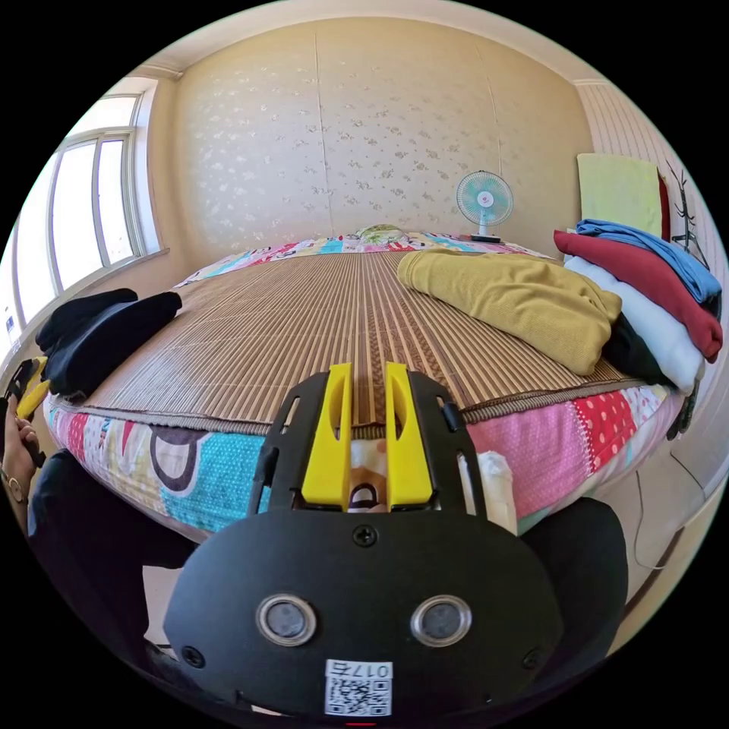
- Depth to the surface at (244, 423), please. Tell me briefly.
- Approximately 155 millimeters.
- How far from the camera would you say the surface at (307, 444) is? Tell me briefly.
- 74 millimeters.
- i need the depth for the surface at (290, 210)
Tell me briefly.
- Looks like 1294 millimeters.
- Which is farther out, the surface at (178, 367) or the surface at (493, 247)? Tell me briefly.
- Looks like the surface at (493, 247).
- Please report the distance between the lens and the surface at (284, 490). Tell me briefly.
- Depth: 59 millimeters.
